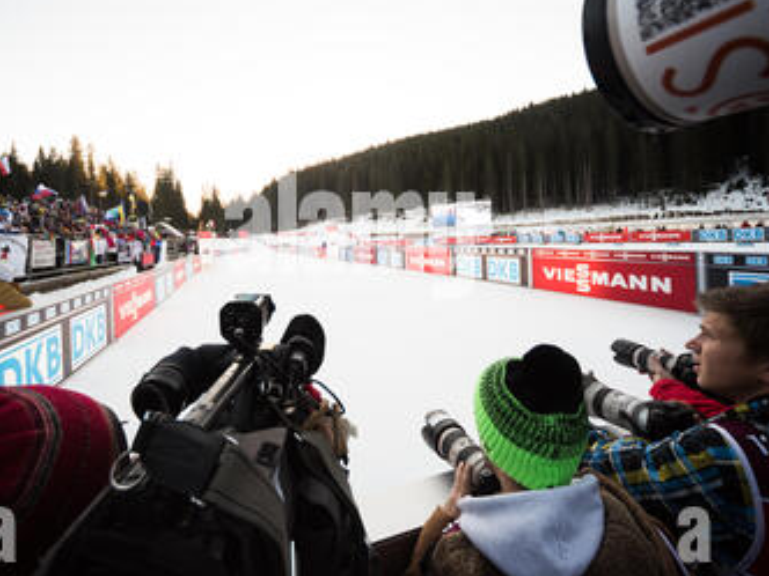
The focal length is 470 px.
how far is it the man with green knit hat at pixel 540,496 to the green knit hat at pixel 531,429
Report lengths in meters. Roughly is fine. Straight line: 0.12 meters.
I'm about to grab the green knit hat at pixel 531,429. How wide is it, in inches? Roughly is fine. My estimate is 9 inches.
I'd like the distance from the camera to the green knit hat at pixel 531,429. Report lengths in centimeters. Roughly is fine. 96 centimeters or so.
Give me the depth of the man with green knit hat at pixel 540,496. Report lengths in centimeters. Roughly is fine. Roughly 88 centimeters.
